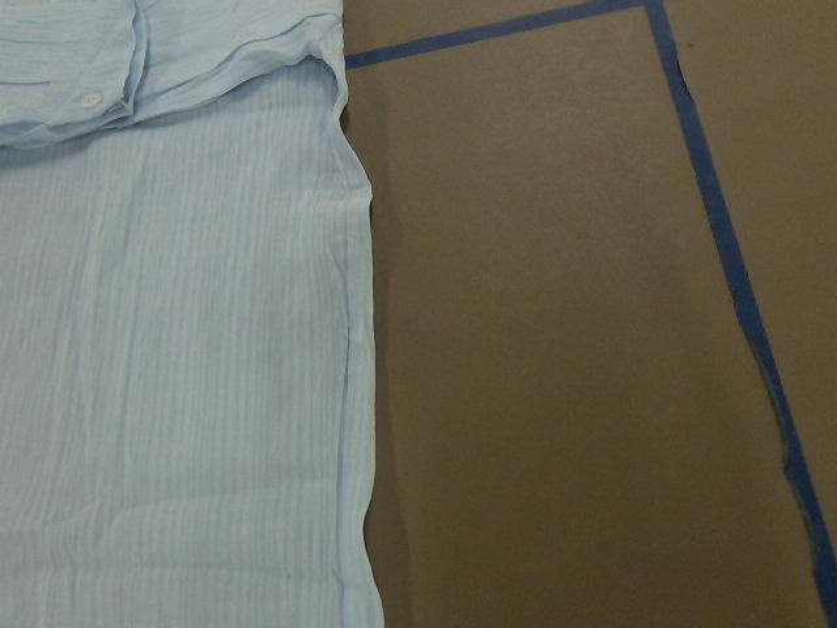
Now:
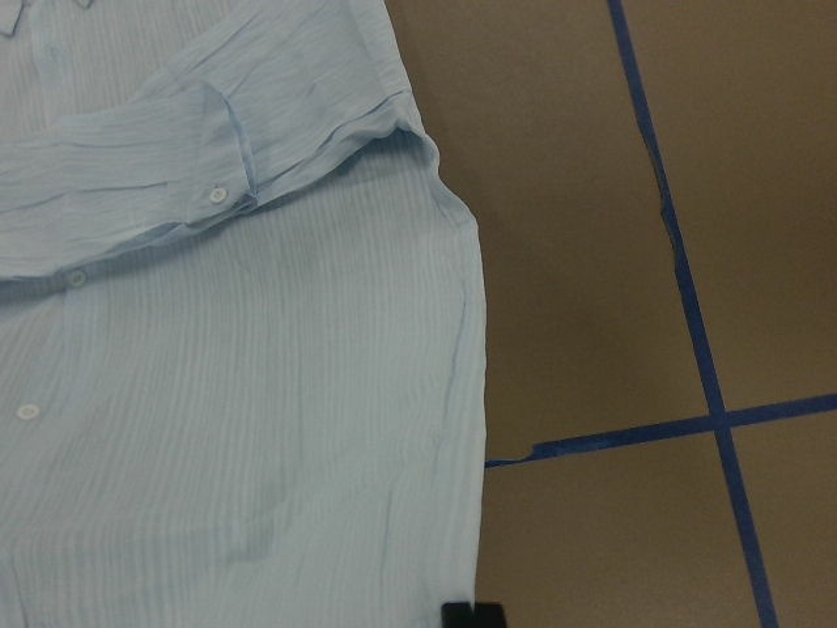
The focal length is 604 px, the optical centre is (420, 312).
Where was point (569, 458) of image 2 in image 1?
out of view
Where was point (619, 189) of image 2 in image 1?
[703, 432]
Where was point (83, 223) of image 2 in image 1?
out of view
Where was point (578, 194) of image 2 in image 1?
[637, 437]
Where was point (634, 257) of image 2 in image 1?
[734, 554]
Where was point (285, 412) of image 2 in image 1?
out of view
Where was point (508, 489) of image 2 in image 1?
out of view
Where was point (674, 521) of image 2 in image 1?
out of view
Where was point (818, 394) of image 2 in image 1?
out of view
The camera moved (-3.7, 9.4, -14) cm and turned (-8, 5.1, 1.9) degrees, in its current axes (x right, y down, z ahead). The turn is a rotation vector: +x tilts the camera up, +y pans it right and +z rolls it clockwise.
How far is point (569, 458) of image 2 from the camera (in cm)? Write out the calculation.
In image 1: out of view, so can't triangulate
Estimated depth ≈ 38.3 cm
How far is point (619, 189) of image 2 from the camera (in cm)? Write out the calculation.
In image 1: (703, 432)
Lens distortion: small
Corrected for the turn = (703, 432) rotated by (8, -5.1, -1.9) degrees = (638, 335)
Parallax in y = 335 - 189 = 146 px
Pixels from centre = 335 - 312 = 23 px
Depth = (focal length × move down - pixels from centre × move ahead) / parallax = (604 × 9.4 - 23 × (-14)) / 146 = (5677.6 - (-322)) / 146 = 5999.6 / 146 = 41.1 cm
